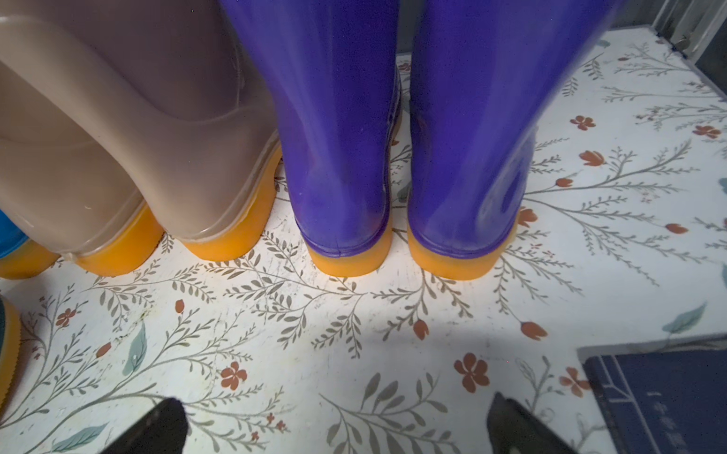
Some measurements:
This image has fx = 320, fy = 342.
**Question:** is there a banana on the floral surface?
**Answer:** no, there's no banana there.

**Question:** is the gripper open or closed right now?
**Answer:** the gripper is open.

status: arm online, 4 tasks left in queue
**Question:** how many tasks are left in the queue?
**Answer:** there are 4 tasks left in the queue.

**Question:** For this image, determine the depth of the dark blue book seen at (708, 424). Use centimetres.
**Answer:** 13.2 cm

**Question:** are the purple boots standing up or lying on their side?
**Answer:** standing upright

**Question:** In three-dimensional space, how far apart are the surface at (56, 240) and the surface at (347, 234)? Use centimetres.
**Answer:** 18.1 cm

